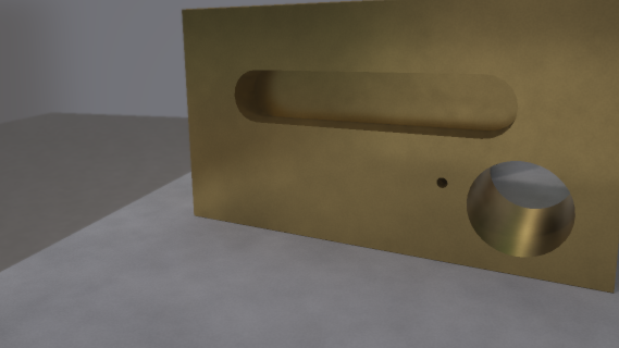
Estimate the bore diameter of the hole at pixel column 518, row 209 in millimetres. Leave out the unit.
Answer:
44
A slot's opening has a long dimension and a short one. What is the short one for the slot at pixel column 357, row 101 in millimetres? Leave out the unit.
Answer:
29
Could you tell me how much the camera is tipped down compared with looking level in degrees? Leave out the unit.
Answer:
16
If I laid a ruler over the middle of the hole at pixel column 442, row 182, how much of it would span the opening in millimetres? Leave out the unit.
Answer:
5
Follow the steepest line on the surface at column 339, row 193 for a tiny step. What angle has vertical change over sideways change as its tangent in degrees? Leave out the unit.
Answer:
90
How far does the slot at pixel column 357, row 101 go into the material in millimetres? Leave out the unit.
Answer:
20
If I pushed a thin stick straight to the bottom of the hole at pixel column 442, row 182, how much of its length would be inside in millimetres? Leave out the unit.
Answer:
8
